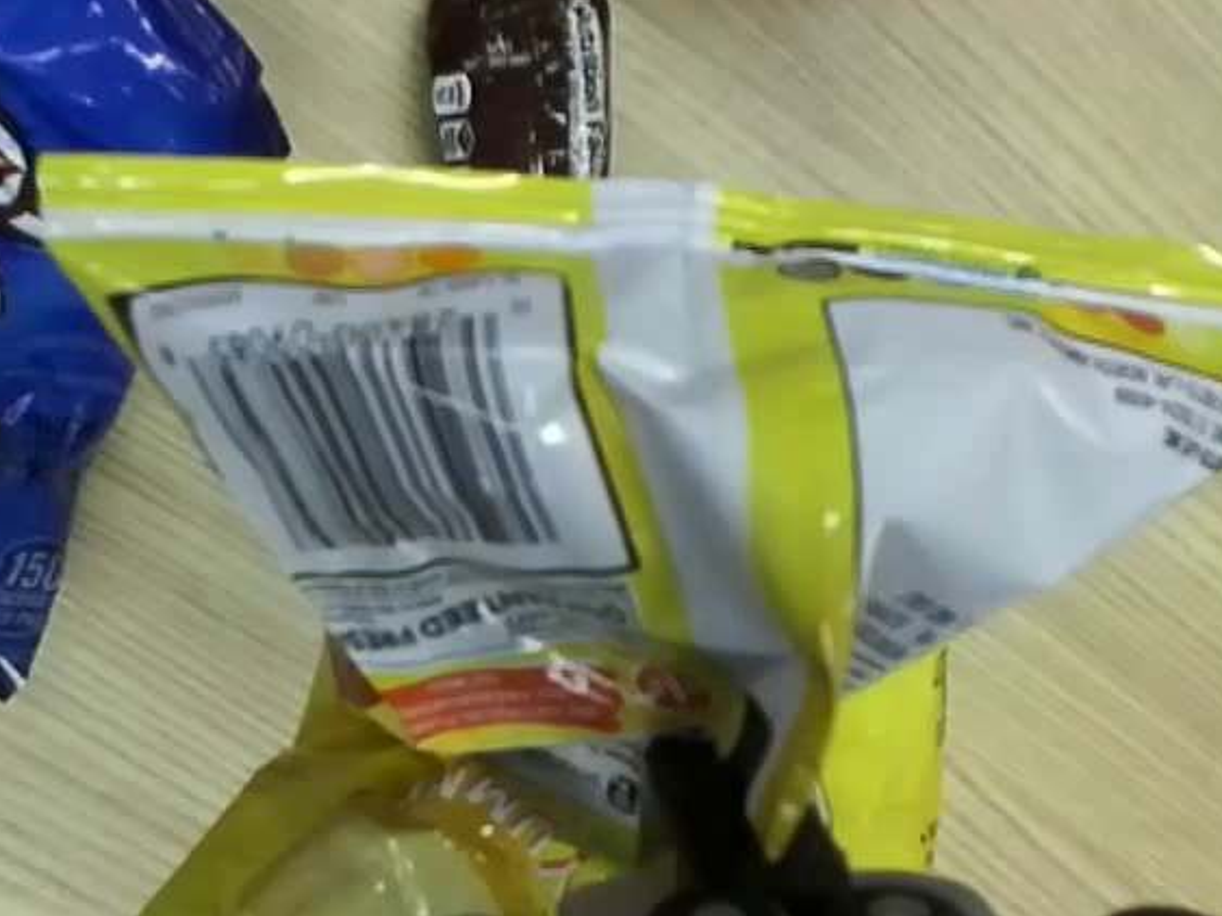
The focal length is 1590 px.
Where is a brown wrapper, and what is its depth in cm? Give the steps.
Pixel: (517, 14)
Opposite edges: (429, 48), (609, 56)
Apparent size = sqrt((609 - 429)**2 + (56 - 48)**2) = 180 px
Actual size ~ 3.4 cm
Depth = focal length * actual size / apparent size = 1590 * 3.4 / 180 = 30.0 cm
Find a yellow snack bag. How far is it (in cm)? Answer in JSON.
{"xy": [663, 441], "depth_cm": 13.2}
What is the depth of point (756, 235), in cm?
12.2
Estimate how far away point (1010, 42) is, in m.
0.328
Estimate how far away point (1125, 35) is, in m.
0.333
